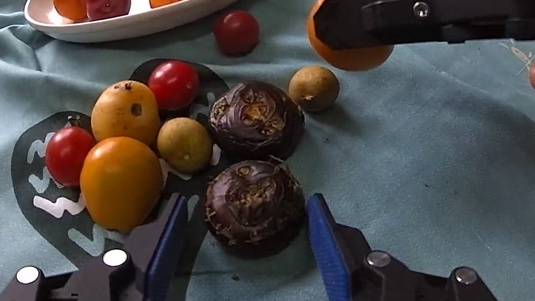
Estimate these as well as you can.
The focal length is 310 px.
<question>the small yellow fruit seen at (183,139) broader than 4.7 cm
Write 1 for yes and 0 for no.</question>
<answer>0</answer>
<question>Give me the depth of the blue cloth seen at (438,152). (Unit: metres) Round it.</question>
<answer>~0.15 m</answer>
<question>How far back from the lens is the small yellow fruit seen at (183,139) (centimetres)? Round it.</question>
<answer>~14 cm</answer>
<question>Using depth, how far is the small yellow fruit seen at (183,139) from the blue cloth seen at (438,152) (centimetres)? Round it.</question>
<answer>~14 cm</answer>
